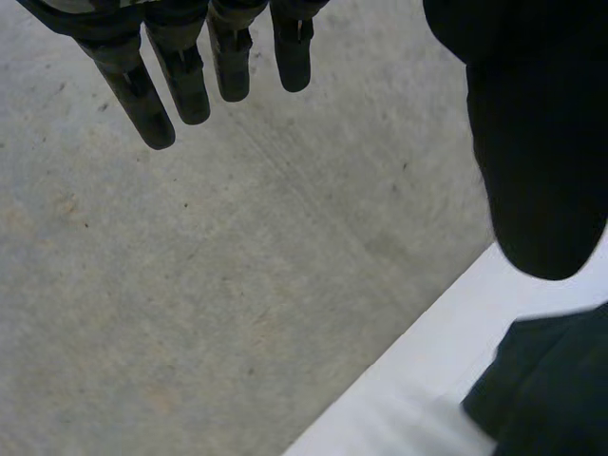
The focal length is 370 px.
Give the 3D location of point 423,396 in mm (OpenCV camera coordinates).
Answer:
(112, 157, 352)

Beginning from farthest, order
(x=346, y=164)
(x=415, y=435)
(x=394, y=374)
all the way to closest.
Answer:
(x=346, y=164) → (x=394, y=374) → (x=415, y=435)

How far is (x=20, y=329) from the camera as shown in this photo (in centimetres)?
44.0

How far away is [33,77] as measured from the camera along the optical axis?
484 millimetres

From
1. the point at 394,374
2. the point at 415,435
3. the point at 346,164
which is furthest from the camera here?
the point at 346,164

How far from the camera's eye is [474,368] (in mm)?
335

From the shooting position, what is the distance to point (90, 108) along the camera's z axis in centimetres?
48.8

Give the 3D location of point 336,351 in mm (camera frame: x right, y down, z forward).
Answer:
(42, 156, 485)

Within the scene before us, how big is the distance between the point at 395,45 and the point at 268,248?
0.36 metres

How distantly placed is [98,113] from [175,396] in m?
0.38

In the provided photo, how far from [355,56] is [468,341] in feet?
1.38

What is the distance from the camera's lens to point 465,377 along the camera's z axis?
33.3cm

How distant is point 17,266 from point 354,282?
42.1 cm

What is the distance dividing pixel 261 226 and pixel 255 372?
0.19m

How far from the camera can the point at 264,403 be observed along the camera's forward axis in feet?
1.52

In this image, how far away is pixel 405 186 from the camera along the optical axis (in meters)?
0.53

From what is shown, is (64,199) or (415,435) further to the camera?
(64,199)

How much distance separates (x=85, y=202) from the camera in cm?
47.1

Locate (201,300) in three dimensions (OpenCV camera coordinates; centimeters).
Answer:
(-13.1, 8.8, 47.2)

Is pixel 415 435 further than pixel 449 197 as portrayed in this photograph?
No

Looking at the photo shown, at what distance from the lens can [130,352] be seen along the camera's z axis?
17.82 inches

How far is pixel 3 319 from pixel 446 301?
546 millimetres
